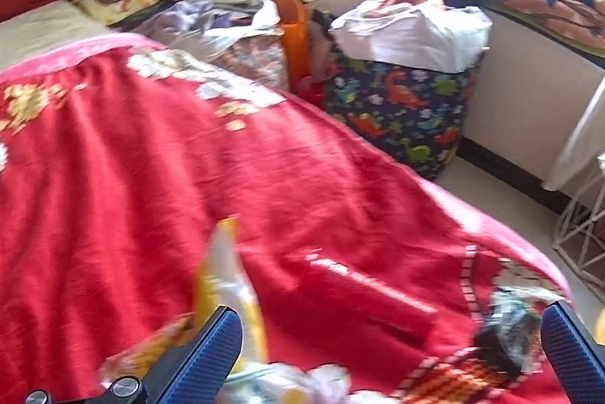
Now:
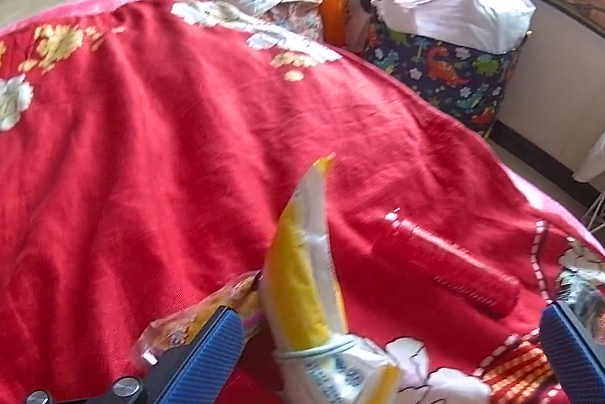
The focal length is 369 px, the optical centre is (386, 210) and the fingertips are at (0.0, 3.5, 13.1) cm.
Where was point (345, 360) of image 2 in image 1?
[260, 385]
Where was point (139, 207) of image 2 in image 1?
[97, 262]
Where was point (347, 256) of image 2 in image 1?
[273, 294]
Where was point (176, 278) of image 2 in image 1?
[129, 321]
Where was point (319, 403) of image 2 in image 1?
out of view
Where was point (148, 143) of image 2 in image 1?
[105, 202]
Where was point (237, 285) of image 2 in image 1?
[173, 325]
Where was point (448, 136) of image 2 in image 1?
[378, 171]
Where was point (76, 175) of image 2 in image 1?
[46, 233]
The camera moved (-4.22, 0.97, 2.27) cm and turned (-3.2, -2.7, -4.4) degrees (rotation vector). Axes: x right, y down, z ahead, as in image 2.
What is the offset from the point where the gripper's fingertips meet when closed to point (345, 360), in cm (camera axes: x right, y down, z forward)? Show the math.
In image 1: (260, 385)
Lens distortion: too large to triangulate
Estimated depth ≈ 13.9 cm
Right of the camera ≈ -1.6 cm
Down from the camera ≈ 6.0 cm
Offset = (right, down, depth) - fingertips = (-1.6, 6.0, 13.9) - (0.0, 3.5, 13.1) = (-1.6, 2.5, 0.8) cm
Between the fingers? no
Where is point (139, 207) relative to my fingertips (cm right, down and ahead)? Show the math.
In image 1: (97, 262)
Lens distortion: too large to triangulate
Estimated depth ≈ 15.0 cm
Right of the camera ≈ -12.0 cm
Down from the camera ≈ -0.2 cm
Offset = (right, down, depth) - fingertips = (-12.0, -0.2, 15.0) - (0.0, 3.5, 13.1) = (-12.0, -3.7, 1.9) cm
Between the fingers? no
